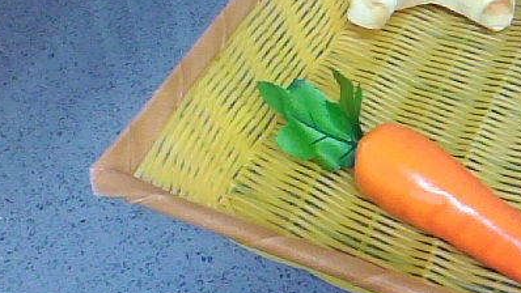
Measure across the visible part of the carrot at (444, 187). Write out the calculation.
Real size: about 3.7 cm
Endpoints: (420, 228), (459, 163)
Size in pixels = sqrt((459 - 420)^2 + (228 - 163)^2) = 76 px
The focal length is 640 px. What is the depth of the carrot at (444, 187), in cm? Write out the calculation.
Distance = focal length * real size / size in pixels = 640 * 3.7 / 76 = 31.2 cm
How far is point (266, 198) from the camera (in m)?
0.334
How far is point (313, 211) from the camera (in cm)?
33.2
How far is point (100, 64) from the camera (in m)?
0.415
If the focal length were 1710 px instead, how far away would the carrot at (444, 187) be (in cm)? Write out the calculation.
Distance = focal length * real size / size in pixels = 1710 * 3.7 / 76 = 83.2 cm
